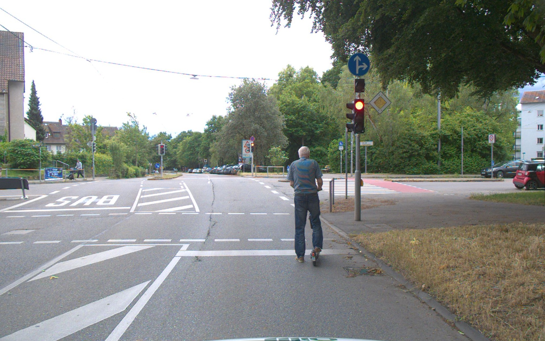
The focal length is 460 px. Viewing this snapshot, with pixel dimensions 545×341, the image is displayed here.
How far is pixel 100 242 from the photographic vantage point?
8.97 metres

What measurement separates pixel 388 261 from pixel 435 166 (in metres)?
38.0

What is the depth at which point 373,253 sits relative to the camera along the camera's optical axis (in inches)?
307

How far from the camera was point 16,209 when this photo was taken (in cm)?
1549

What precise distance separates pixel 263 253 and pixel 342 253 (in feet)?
4.63

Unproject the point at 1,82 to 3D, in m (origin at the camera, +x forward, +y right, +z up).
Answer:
(42.68, -25.66, 7.55)

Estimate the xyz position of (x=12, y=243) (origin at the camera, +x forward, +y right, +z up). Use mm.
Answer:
(8994, -5198, -1408)

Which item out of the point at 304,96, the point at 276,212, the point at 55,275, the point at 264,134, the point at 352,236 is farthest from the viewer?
the point at 304,96

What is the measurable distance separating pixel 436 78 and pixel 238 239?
11.6 metres

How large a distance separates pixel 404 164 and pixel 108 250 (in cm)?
3761

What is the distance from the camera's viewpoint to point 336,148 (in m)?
47.6

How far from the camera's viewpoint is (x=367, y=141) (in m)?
42.1

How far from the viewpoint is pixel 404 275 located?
6.24 m

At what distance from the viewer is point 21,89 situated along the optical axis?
44356 mm

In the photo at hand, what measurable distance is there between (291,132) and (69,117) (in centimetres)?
3962

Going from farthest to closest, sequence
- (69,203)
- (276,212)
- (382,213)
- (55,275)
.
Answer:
(69,203), (276,212), (382,213), (55,275)

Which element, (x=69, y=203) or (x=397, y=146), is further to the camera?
(x=397, y=146)

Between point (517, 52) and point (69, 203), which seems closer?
point (517, 52)

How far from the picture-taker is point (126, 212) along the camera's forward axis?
14.3m

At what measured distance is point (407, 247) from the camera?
703 cm

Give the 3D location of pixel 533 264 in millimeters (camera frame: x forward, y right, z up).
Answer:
(5535, 3100, -1116)

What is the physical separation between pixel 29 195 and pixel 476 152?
38013 mm

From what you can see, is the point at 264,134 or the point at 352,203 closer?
the point at 352,203
